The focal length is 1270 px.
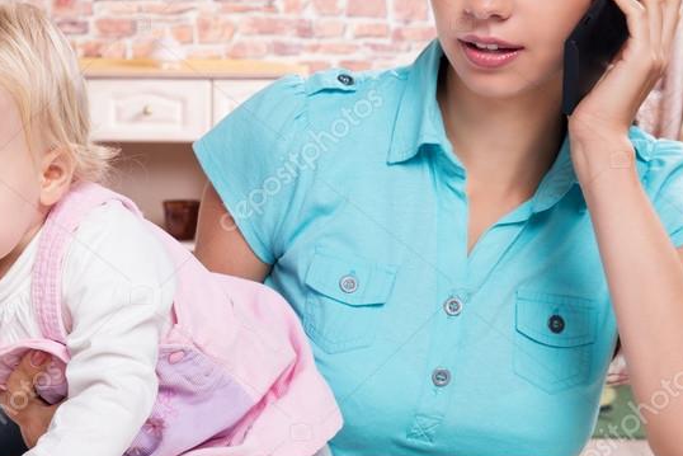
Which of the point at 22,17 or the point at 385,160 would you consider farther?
the point at 385,160

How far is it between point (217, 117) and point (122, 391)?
2.59m

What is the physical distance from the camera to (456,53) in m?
1.38

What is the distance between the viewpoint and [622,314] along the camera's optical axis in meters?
1.29

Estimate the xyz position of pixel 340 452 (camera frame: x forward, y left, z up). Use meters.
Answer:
(1.47, 0.00, -0.26)

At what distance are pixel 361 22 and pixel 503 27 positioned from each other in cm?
291

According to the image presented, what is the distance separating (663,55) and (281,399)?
0.55 m

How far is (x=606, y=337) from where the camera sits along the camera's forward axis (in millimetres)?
1464

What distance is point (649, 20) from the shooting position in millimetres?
1377

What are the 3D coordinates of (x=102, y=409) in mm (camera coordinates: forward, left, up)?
(1084, 206, -157)

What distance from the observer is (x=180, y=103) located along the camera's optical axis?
3.61m

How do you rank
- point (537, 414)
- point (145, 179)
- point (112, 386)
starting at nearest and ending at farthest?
point (112, 386) < point (537, 414) < point (145, 179)

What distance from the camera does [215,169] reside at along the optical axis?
1.55 metres

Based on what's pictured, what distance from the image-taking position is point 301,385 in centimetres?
136

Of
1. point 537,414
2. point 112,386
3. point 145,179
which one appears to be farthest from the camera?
point 145,179

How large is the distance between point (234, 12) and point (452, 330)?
2.90 m

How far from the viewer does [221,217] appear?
5.06ft

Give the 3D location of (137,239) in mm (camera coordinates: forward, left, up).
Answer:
(1230, 198, -11)

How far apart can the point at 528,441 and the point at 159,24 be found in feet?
9.78

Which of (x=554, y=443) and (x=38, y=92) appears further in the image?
(x=554, y=443)

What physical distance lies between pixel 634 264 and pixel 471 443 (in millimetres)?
285

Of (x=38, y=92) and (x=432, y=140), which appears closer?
(x=38, y=92)

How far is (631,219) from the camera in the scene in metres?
1.29
